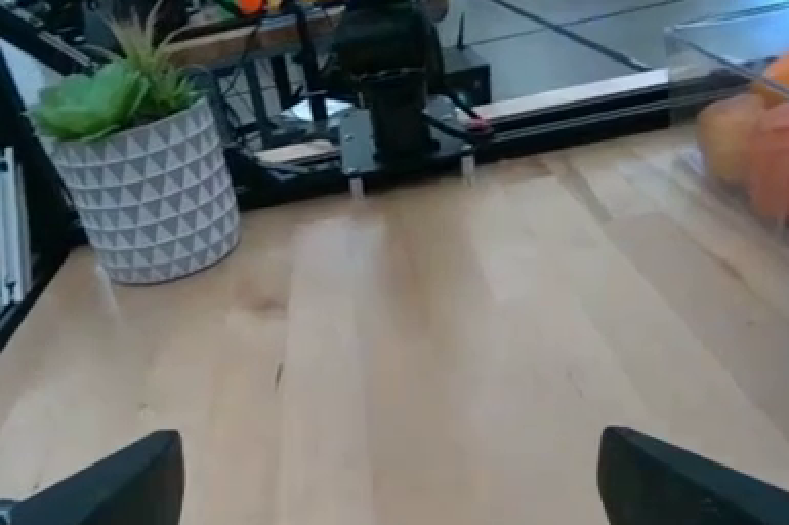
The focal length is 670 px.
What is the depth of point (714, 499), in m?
0.079
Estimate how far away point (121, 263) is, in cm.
55.0
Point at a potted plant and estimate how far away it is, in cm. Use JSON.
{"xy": [123, 117], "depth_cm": 50.0}
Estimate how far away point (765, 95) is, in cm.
39.8
